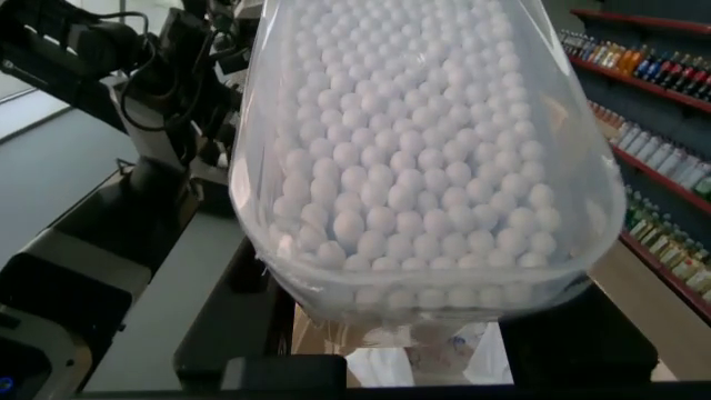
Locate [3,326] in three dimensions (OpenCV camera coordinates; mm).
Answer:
(-359, 135, 367)

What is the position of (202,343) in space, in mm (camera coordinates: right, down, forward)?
(-30, 30, 72)

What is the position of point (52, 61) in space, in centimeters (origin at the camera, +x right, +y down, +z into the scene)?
(-35.0, -15.8, 41.6)

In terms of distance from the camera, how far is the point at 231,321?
7.6 centimetres

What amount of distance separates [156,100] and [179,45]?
0.235 ft

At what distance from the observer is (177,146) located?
0.471 m

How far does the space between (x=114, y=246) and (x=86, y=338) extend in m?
0.113

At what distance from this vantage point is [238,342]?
0.073 m

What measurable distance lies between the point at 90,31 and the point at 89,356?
35.0 centimetres

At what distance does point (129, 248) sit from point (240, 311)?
0.470m

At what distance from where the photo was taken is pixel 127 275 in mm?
446

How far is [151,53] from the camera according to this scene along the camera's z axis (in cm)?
40.8

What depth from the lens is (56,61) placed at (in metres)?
0.416

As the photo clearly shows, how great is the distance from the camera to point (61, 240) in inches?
17.02

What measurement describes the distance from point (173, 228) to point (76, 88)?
212mm

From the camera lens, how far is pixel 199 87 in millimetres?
441

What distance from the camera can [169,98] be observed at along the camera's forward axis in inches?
16.84
